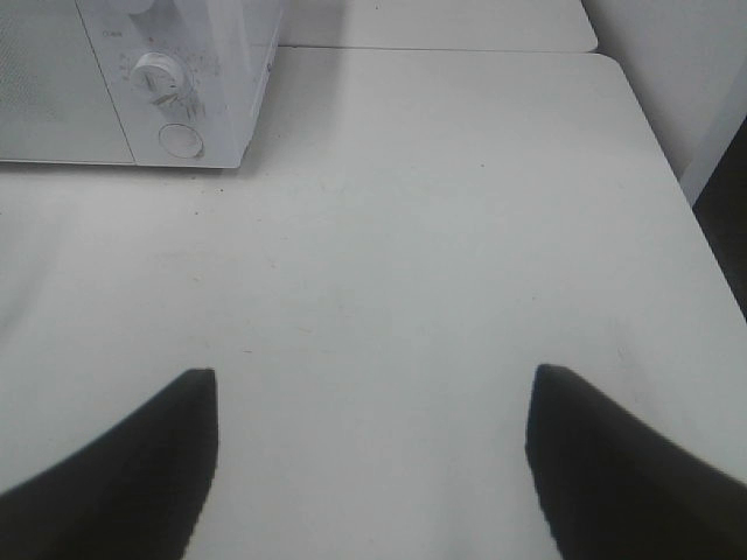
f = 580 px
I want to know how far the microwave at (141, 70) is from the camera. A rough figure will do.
About 0.44 meters from the camera.

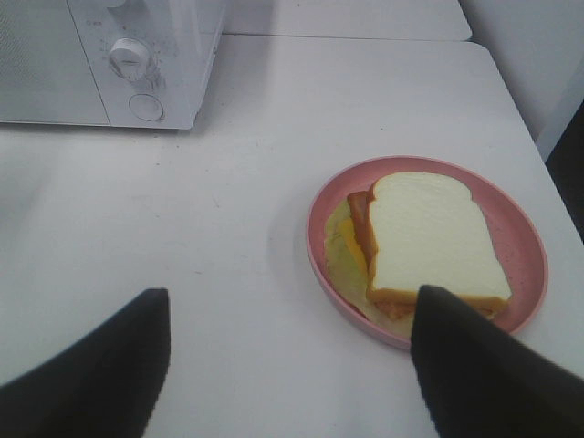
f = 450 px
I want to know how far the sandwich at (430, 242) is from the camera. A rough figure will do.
About 0.38 meters from the camera.

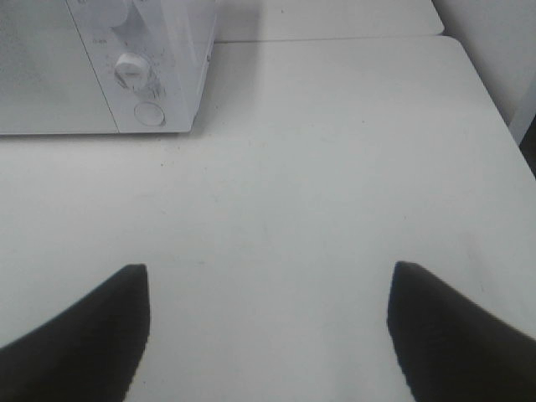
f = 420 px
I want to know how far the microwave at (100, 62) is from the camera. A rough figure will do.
About 0.47 meters from the camera.

